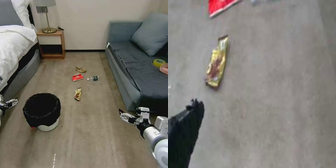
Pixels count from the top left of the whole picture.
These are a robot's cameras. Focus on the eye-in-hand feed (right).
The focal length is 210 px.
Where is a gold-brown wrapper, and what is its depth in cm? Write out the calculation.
Position in the image: (217, 61)
Opposite edges: (211, 87), (224, 36)
Size in the image = √((224 − 211)² + (87 − 36)²) = 53 px
Actual size ≈ 19.4 cm
Depth = focal length × actual size / size in the image = 210 × 19.4 / 53 = 76.9 cm
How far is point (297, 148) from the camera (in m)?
0.583
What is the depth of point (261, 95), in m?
0.697
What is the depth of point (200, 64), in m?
0.838
